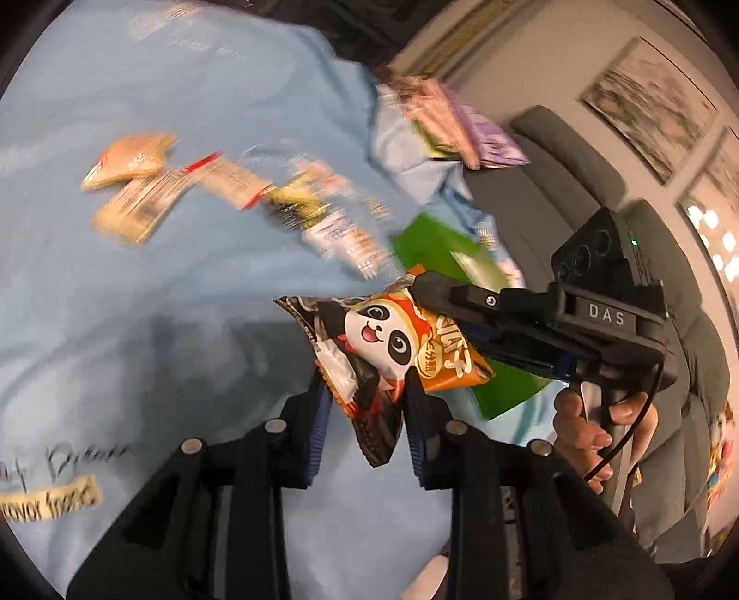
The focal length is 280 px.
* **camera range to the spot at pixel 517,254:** 75 centimeters
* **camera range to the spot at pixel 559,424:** 14 centimeters
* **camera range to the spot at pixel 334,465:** 16 centimeters
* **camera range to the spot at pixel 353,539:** 13 centimeters
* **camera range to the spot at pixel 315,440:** 8 centimeters
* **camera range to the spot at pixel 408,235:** 38 centimeters
